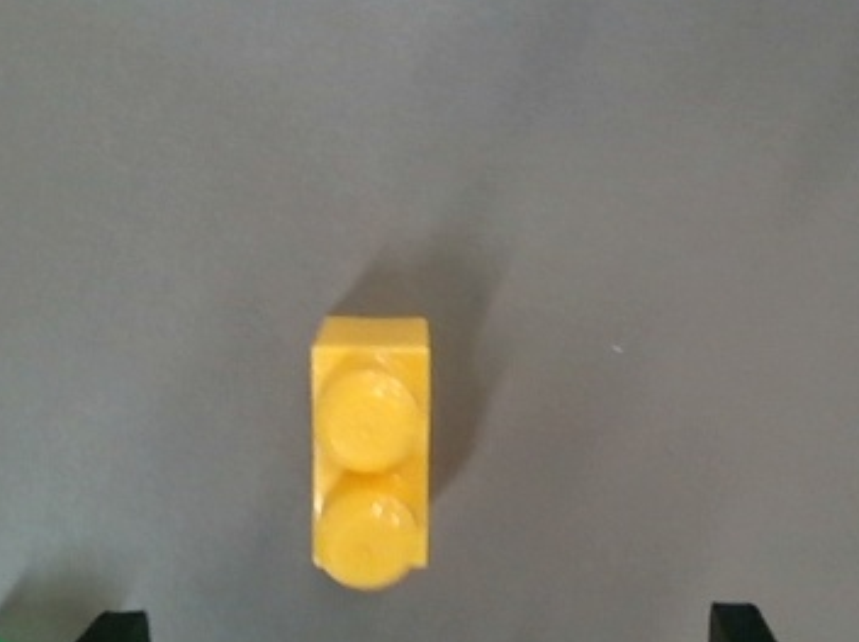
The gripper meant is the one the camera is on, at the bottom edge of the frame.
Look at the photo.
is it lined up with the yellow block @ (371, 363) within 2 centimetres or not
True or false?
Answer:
false
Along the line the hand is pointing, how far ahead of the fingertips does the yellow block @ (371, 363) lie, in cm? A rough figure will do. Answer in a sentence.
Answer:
The approach-axis offset between the TCP and the yellow block @ (371, 363) is 9 centimetres.
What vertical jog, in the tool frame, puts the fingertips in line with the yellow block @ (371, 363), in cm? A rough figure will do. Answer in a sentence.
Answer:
For the arm to point straight at the yellow block @ (371, 363), its up/down shift in the gripper's frame is 3 centimetres up.
